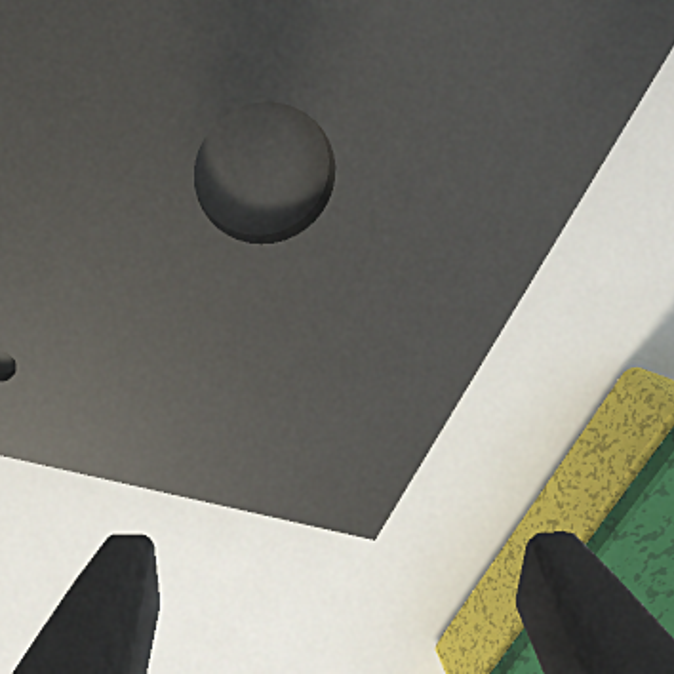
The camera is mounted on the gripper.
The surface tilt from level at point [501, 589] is 90°.
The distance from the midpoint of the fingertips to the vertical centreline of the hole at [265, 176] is 5 centimetres.
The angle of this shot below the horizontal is 59°.
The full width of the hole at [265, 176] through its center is 3 centimetres.
